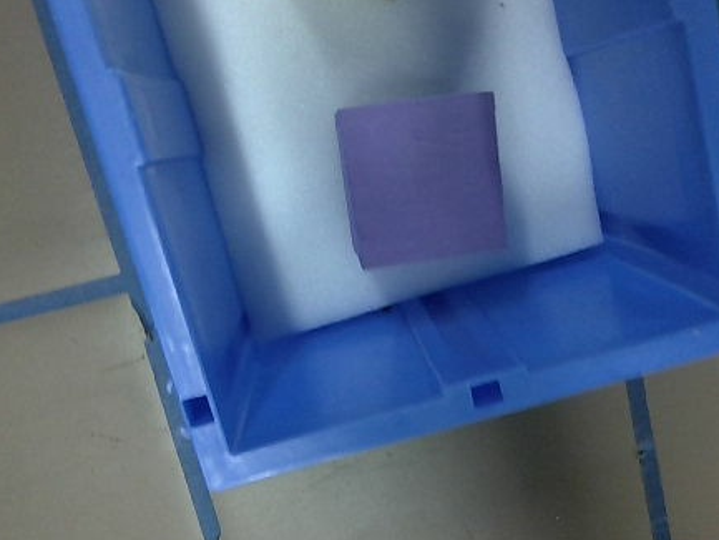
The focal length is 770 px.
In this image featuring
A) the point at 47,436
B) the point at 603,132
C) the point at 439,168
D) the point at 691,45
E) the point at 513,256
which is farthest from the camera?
the point at 47,436

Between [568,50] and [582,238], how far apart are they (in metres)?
0.084

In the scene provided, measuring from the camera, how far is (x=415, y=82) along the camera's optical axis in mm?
341

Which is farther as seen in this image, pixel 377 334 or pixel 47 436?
pixel 47 436

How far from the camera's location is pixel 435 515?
41.3 cm

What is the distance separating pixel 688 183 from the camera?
0.879 feet

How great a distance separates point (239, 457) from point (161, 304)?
0.187ft

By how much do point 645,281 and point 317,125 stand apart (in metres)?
0.154

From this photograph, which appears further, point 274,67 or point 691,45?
point 274,67

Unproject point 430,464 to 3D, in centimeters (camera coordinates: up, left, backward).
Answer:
(-10.4, -3.8, -40.7)

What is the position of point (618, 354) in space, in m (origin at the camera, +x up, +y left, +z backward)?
(-0.028, -0.087, -0.256)

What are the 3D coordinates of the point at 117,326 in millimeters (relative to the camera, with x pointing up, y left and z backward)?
(-28, 122, -387)

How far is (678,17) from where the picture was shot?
0.243 m

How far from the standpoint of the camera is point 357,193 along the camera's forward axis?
285mm

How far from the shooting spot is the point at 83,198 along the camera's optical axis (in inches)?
14.78

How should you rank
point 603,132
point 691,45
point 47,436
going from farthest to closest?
point 47,436 → point 603,132 → point 691,45

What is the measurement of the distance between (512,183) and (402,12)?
8.9cm

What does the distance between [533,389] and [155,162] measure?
0.481ft

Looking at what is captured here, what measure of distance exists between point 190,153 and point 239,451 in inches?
4.92

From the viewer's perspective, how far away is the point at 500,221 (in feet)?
0.948

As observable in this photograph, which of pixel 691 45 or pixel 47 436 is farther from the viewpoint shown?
pixel 47 436

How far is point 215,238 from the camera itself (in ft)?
1.065

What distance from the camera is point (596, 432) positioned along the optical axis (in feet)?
1.341
